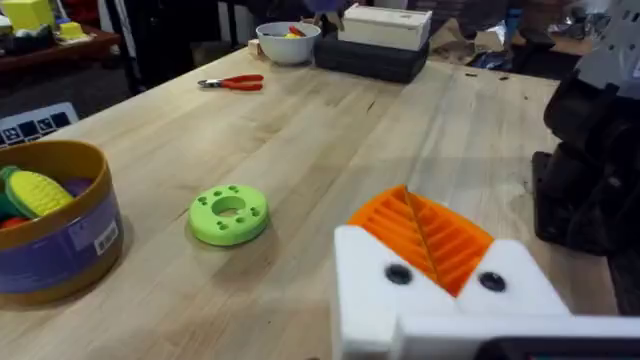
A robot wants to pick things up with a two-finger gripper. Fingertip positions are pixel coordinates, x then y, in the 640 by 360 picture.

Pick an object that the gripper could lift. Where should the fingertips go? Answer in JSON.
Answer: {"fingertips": [[207, 260], [232, 214]]}

